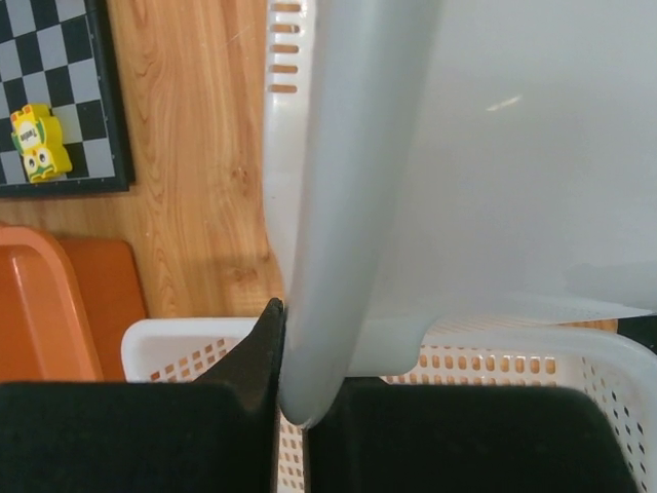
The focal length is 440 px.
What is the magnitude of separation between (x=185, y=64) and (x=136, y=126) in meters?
0.08

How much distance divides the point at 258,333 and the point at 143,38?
0.37 m

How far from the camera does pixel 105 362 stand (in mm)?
379

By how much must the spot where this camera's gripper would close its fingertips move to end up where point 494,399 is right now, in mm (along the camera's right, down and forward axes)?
(25, -8, -113)

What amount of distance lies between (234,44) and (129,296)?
0.850 ft

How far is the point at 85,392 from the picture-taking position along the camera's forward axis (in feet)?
0.11

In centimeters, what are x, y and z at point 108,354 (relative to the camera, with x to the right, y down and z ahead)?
(-20.0, 9.8, 38.5)

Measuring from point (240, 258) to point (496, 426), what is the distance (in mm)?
377

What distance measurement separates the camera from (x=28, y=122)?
412mm

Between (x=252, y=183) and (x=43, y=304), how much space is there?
352 millimetres

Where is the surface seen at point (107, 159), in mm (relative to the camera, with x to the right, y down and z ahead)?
(-211, -83, 408)

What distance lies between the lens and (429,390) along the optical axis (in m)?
0.03

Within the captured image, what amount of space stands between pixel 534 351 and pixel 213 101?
303 mm

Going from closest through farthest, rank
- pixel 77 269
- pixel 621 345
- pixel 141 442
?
pixel 141 442 → pixel 621 345 → pixel 77 269

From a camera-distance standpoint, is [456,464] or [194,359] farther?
[194,359]

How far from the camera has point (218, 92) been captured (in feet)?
1.20

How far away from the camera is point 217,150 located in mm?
381

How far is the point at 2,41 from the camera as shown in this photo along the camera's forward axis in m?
0.42

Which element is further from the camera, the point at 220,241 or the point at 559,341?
the point at 220,241

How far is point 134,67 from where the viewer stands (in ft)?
1.29

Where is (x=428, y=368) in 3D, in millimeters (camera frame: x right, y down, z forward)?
(74, 91, 338)

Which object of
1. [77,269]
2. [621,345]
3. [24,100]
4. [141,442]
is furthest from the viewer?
[24,100]

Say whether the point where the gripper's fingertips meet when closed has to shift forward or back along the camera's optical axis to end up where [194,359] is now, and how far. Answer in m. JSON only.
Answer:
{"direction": "forward", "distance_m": 0.229}

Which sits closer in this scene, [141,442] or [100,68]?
[141,442]

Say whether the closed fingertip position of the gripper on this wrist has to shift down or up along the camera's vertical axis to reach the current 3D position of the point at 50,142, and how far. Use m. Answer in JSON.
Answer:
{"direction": "up", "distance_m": 0.123}

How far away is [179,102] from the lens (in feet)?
1.26

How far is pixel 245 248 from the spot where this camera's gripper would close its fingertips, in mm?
254
